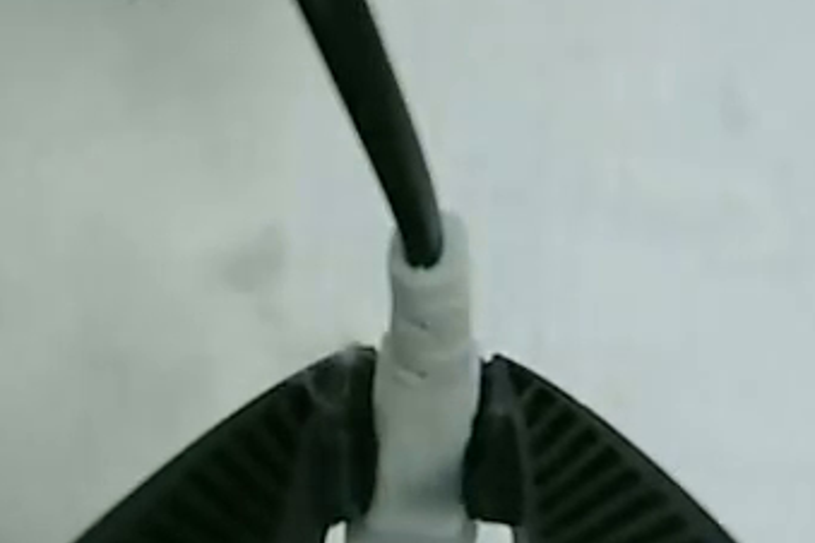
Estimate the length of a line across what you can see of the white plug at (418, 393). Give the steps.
Physical size ≈ 1.2 cm
Opposite edges: (374, 387), (476, 401)
Apparent size = √((476 - 374)² + (401 - 387)²) = 103 px
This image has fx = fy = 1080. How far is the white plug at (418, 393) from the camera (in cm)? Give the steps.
Depth = focal length × physical size / apparent size = 1080 × 1.2 / 103 = 12.6 cm
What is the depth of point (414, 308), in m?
0.119
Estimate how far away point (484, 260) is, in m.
0.200
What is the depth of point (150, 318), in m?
0.202
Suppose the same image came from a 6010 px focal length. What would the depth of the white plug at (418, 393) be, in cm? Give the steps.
Depth = focal length × physical size / apparent size = 6010 × 1.2 / 103 = 70.0 cm
